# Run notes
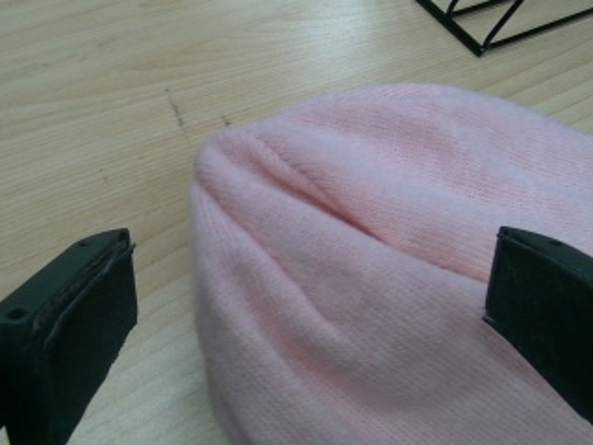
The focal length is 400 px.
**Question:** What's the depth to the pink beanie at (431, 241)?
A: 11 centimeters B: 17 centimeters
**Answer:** A

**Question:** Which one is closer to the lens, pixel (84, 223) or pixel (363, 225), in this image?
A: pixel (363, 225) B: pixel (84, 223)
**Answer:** A

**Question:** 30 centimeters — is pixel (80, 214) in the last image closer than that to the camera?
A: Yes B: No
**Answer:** A

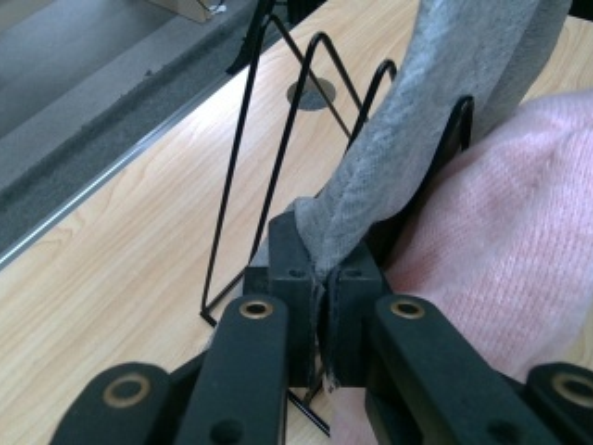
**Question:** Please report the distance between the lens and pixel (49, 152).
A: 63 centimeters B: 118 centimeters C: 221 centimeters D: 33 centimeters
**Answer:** B

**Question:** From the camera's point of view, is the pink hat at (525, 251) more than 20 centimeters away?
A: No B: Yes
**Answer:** A

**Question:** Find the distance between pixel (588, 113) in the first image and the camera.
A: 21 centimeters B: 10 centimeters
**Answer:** A

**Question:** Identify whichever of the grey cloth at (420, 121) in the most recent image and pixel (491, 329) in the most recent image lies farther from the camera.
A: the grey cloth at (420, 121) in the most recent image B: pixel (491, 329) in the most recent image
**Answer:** B

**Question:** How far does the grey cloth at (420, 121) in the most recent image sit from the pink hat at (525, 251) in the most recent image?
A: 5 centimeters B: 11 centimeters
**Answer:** A

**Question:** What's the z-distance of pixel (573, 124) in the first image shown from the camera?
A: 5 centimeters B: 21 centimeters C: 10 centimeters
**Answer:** B

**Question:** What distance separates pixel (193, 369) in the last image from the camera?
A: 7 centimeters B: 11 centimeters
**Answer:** A

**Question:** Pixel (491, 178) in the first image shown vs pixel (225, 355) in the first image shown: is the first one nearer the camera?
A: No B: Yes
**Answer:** A

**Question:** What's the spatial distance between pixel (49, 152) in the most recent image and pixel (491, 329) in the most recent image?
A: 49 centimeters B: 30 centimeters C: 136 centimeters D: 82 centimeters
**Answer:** C

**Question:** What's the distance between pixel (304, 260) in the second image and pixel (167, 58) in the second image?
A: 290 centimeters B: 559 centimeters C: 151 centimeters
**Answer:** C

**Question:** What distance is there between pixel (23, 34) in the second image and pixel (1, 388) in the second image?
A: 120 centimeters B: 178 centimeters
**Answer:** B

